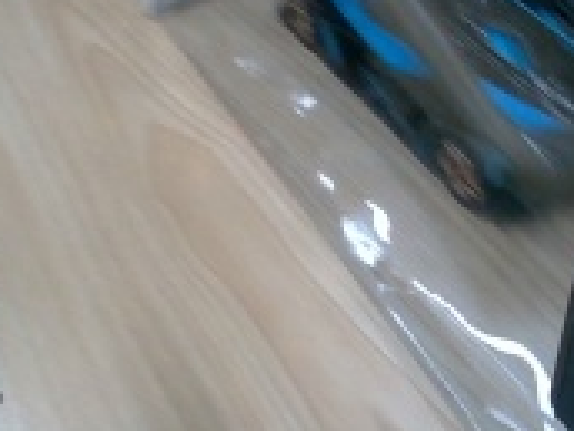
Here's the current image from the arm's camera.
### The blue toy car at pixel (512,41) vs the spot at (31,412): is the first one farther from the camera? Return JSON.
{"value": true}

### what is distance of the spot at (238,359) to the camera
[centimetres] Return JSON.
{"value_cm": 17.6}

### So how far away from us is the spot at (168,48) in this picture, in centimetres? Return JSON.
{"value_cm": 27.0}

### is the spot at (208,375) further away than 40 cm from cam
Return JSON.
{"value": false}

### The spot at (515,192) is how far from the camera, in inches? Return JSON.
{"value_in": 7.2}

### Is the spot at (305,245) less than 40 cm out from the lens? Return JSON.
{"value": true}

